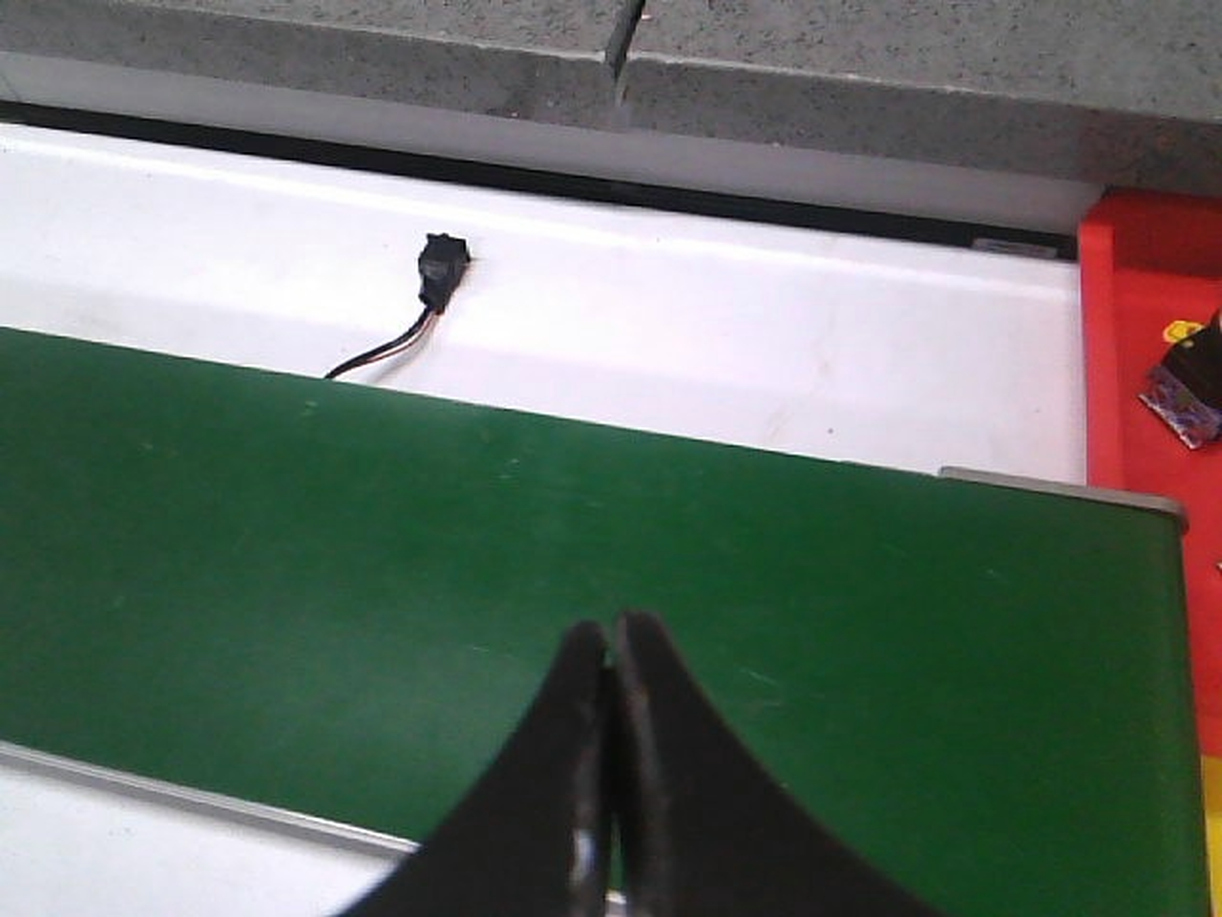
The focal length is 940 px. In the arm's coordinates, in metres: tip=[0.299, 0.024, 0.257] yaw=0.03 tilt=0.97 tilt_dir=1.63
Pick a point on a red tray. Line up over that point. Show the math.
Red tray: at (1152, 247)
Where the gripper would land: (657, 914)
Gap right in the image ≈ 0.235 m
Gap up in the image ≈ 0.272 m
Image right, in the arm's axes = (cos(yaw), sin(yaw)) = (cos(0.03), sin(0.03)) = (1.000, 0.030)
Image up, in the arm's axes = (-sin(yaw), cos(yaw)) = (-0.030, 1.000)
Move = gap right × image right + gap up × image up = 0.235 × (1.000, 0.030) + 0.272 × (-0.030, 1.000) = (0.227, 0.279) m
Goal = tip + move = (0.299, 0.024) + (0.227, 0.279) = (0.526, 0.303) m
Length of the move = √(0.227² + 0.279²) = 0.360 m
Lined up before the move (within 0.02 m)? 0.360 ≥ 0.02, so no
